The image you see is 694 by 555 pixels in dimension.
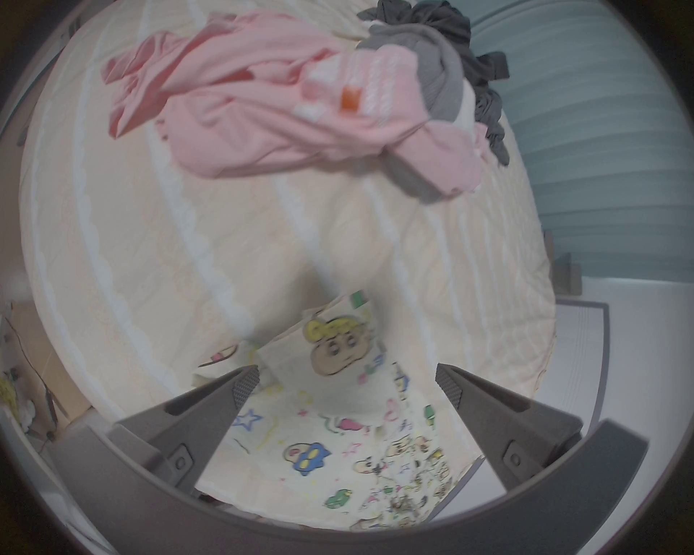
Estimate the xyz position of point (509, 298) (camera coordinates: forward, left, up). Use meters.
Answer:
(0.374, -0.410, -0.054)

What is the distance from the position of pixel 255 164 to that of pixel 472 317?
1.166 ft

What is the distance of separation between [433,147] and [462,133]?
0.043 metres

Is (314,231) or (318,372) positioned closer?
(318,372)

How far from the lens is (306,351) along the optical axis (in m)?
0.118

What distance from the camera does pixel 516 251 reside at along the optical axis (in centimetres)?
40.1

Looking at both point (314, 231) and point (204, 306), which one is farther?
point (314, 231)

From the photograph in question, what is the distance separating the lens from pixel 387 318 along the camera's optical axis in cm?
18.5

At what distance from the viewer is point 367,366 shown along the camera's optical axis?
130mm

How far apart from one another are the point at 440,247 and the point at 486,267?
6.42 inches

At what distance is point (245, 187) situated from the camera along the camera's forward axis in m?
0.121

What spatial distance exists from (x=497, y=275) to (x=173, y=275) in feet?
1.609

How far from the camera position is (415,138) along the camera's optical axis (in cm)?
12.7

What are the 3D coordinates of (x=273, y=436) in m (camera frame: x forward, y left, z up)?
(0.123, 0.062, -0.135)

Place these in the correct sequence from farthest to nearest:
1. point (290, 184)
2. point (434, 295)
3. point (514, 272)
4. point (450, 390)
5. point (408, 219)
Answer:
point (514, 272) → point (434, 295) → point (408, 219) → point (290, 184) → point (450, 390)

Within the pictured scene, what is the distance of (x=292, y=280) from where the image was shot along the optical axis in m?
0.142

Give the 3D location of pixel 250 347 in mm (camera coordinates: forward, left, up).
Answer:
(125, 71, -51)

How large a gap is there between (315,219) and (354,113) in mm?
84

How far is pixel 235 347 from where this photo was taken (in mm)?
120

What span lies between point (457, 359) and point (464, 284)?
12.3 centimetres

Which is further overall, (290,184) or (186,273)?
(290,184)

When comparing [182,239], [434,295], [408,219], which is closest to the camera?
[182,239]

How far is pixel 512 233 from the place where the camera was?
385mm
